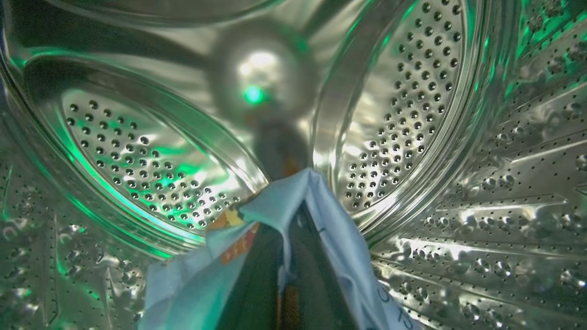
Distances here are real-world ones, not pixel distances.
**Question:** How far is pixel (285,122) away from pixel (490,13)? Answer in a sentence.
**Answer:** The actual distance between pixel (285,122) and pixel (490,13) is close to 0.243 m.

**Question:** How far is pixel (381,49) away from pixel (481,159)? Answer in a sentence.
**Answer:** The actual distance between pixel (381,49) and pixel (481,159) is close to 0.171 m.

**Question:** How far is pixel (409,17) away from pixel (459,56)? Answer in a sentence.
**Answer:** The actual distance between pixel (409,17) and pixel (459,56) is close to 0.076 m.

